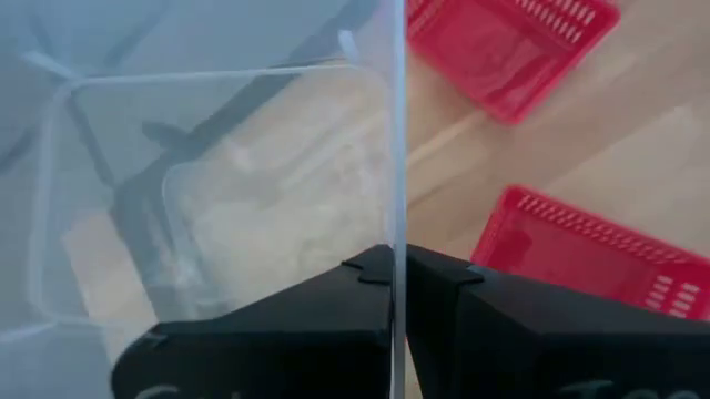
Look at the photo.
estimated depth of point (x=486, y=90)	34.3cm
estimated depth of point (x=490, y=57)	34.7cm
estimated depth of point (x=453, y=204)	34.8cm
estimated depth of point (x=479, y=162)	34.3cm
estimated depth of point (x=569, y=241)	31.6cm
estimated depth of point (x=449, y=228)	34.7cm
